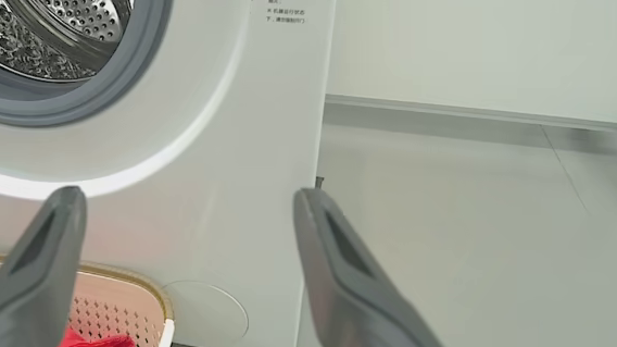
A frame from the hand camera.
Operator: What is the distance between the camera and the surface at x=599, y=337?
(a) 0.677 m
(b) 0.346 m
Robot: (a)
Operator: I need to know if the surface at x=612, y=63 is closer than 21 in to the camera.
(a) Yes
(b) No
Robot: (b)
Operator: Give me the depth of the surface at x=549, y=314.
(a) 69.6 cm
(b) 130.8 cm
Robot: (a)
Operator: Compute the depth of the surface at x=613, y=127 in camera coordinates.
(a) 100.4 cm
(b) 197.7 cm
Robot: (a)
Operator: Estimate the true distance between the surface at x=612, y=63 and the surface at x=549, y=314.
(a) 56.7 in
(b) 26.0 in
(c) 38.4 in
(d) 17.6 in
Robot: (d)
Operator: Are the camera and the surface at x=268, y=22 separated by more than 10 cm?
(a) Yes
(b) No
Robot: (a)
